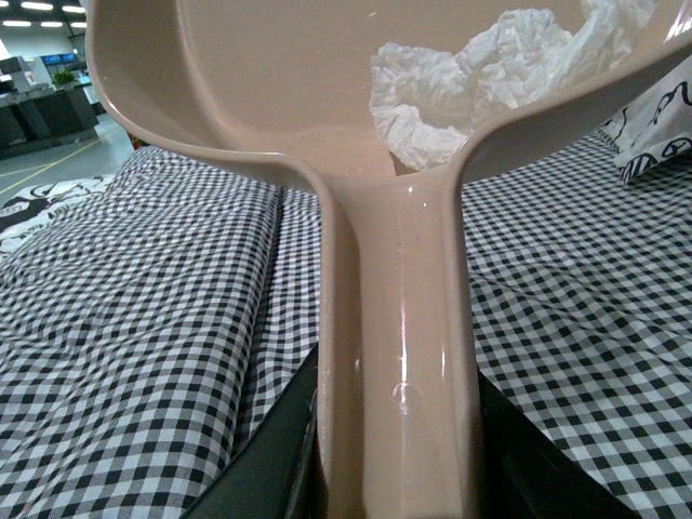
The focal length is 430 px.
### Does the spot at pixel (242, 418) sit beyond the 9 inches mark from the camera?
Yep

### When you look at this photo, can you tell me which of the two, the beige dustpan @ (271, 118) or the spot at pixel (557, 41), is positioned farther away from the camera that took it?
The beige dustpan @ (271, 118)

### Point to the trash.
(488, 75)

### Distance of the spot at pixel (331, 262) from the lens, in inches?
3.5 inches

